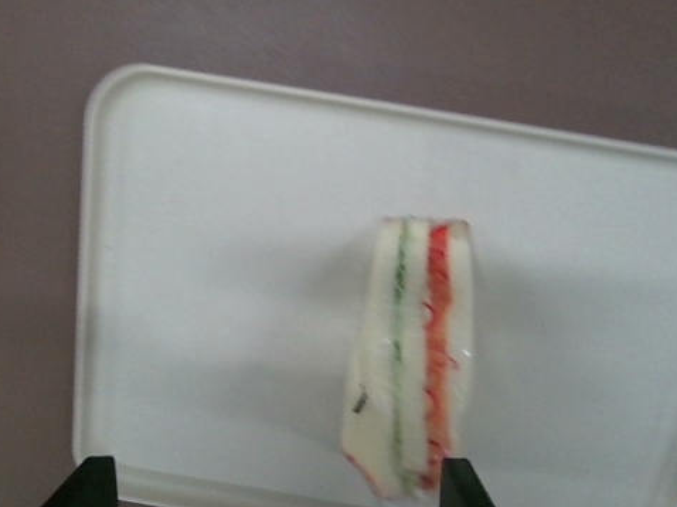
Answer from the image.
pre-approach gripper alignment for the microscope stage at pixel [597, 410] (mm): can't see any microscope stage
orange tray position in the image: no orange tray in view
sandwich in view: yes
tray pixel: [221, 225]
